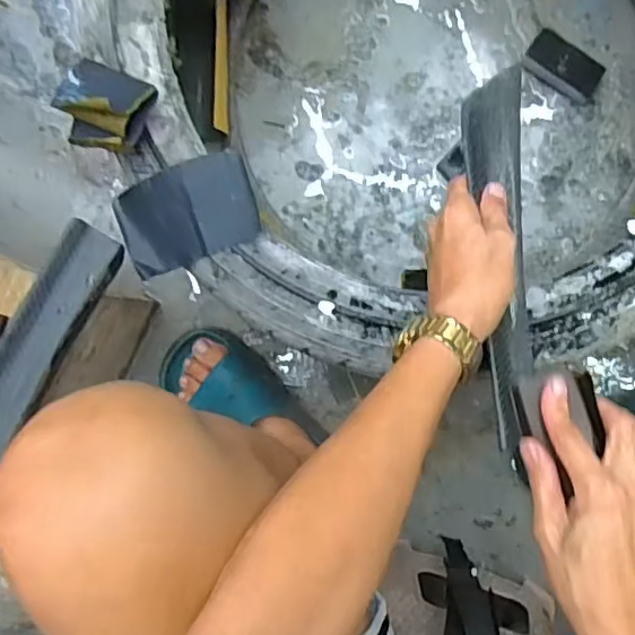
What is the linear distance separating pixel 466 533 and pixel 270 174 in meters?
0.47

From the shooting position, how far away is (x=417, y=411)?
346 mm

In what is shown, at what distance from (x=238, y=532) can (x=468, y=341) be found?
17.3cm

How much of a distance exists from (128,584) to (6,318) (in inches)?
14.51

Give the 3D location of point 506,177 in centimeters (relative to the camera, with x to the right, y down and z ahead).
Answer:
(14.7, -10.5, 46.8)

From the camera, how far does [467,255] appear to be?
0.41m

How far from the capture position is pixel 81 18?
0.52m

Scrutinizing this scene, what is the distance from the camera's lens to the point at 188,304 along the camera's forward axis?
2.504 ft

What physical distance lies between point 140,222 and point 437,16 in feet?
1.35

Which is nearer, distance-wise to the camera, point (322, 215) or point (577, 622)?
point (577, 622)

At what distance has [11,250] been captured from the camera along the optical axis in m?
0.78

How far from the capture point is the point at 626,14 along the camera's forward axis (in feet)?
2.17

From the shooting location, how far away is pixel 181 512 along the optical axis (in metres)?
0.29

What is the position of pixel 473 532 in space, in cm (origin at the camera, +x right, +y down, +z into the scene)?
(18.7, 25.2, 70.8)

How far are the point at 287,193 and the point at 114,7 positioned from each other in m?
0.26

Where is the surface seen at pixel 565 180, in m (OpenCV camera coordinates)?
(0.283, -0.154, 0.683)

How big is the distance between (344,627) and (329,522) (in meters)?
0.05

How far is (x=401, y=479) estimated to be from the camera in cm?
32.9

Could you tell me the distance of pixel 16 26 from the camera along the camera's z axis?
2.552 ft
